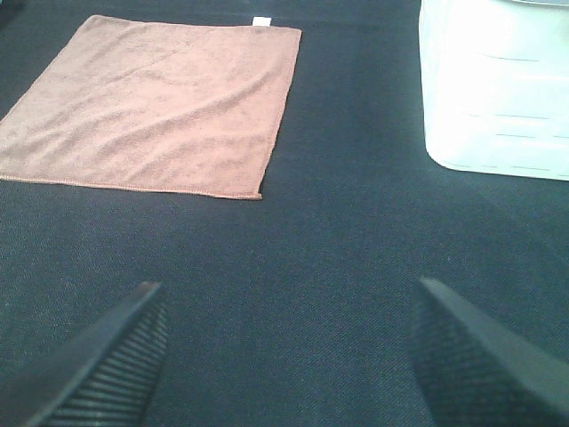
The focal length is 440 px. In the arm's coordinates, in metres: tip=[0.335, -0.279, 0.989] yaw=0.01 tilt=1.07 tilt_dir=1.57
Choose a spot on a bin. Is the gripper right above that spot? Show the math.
Bin: at (489, 89)
Spot straight below the gripper: below the image
Error right in the image ≈ 0.182 m
Error up in the image ≈ 0.262 m
Image right, in the arm's axes = (cos(yaw), sin(yaw)) = (cos(0.01), sin(0.01)) = (1.000, 0.010)
Image up, in the arm's axes = (-sin(yaw), cos(yaw)) = (-0.010, 1.000)
Move = error right × image right + error up × image up = 0.182 × (1.000, 0.010) + 0.262 × (-0.010, 1.000) = (0.179, 0.264) m
Goal = tip + move = (0.335, -0.279) + (0.179, 0.264) = (0.514, -0.015) m
Distance to move = √(0.179² + 0.264²) = 0.319 m
Lined up (within 0.02 m)? 0.319 ≥ 0.02, so no
